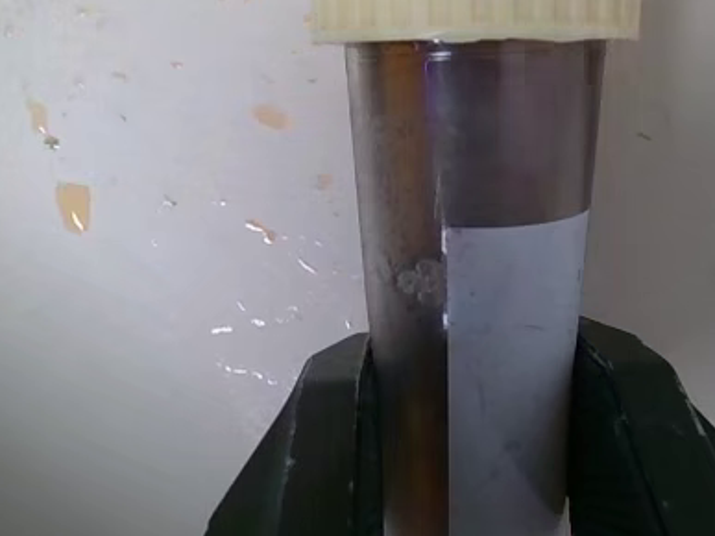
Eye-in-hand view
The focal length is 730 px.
From the lens, the brown tube near (481, 313) is about 7.3 centimetres away.
The spot at (193, 15) has a depth from the camera of 9.7 centimetres.
Relative to the camera, the spot at (368, 67) sits at a depth of 7.3 centimetres.
Straight-line distance, the spot at (368, 67) to the brown tube near (481, 313): 2.7 centimetres.
